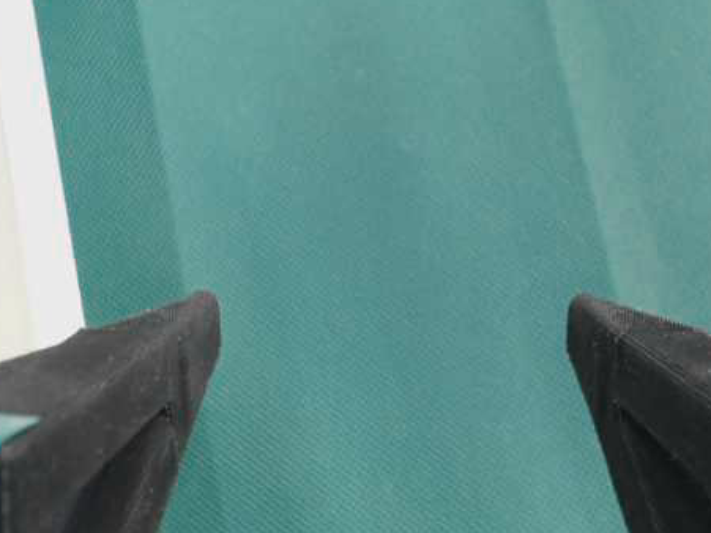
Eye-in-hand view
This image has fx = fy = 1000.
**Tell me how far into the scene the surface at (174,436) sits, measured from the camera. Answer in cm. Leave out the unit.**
14.5

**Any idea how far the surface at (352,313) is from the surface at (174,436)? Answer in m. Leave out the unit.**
0.108

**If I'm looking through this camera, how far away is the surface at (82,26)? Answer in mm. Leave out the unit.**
271

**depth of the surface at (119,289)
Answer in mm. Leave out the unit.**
256

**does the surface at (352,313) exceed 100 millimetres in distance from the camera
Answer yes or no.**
yes

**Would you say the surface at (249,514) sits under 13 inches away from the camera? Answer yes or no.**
yes

